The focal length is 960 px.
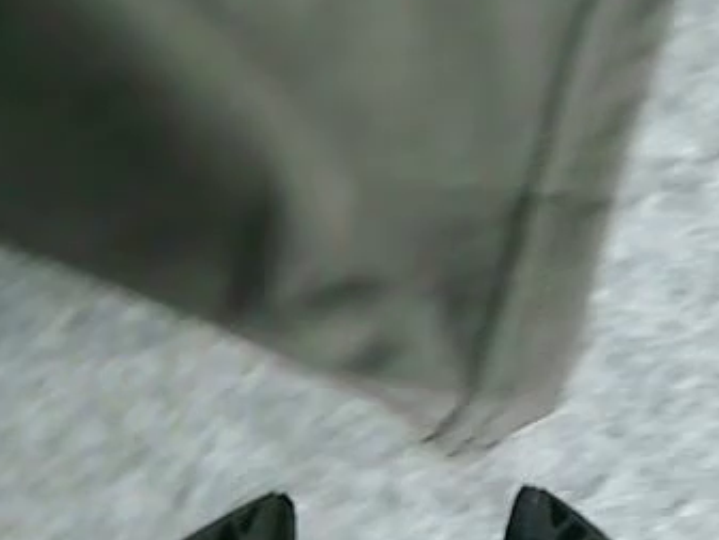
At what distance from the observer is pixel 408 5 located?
21.1cm

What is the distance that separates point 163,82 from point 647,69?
0.10m

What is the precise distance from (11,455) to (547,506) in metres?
0.13

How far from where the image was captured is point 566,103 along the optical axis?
8.24 inches

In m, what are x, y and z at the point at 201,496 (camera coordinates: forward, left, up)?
(0.203, 0.033, -0.048)

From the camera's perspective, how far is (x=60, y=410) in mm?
204

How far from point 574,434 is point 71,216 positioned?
116mm

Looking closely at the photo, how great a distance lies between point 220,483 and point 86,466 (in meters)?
0.03

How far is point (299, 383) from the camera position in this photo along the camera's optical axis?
0.672 ft

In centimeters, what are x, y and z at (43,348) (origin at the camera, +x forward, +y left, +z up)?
(20.5, 6.6, -1.7)

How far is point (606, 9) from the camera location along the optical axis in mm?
211

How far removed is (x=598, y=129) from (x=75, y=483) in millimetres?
134

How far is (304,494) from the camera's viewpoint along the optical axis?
0.666 feet

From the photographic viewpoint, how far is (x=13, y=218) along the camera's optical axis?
207mm

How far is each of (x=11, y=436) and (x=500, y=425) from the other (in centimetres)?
10.3

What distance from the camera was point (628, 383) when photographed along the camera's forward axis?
0.20m

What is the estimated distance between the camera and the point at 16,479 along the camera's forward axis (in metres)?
0.20

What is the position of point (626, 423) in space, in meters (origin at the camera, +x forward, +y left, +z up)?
(0.205, -0.058, -0.033)
